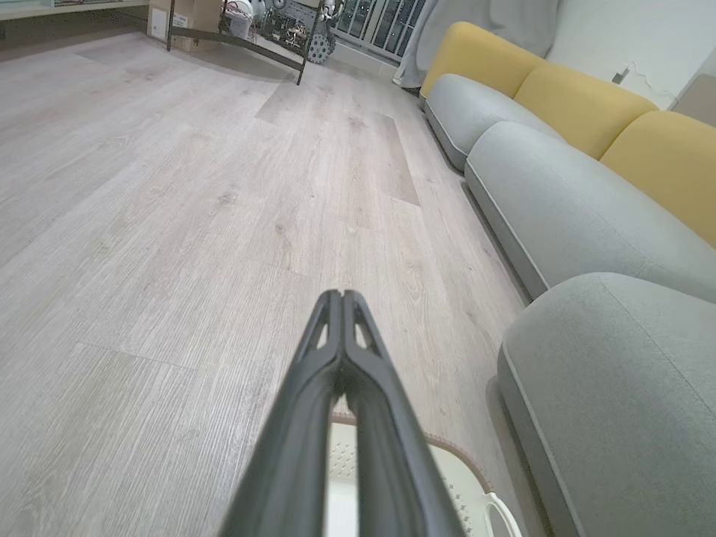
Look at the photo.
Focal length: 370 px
How big is the depth gap between point (103, 47) and point (585, 344) in cm? No need to be exact. 93 centimetres
Q: distance between point (687, 161) and point (680, 66) in cm? No need to be exact. 87 centimetres
Point (680, 66) is further than point (687, 161) by how much in cm? No need to be exact. 44 centimetres
Length of the straight line joining point (103, 47) and point (641, 380) in cm? No need to be exact. 211 centimetres
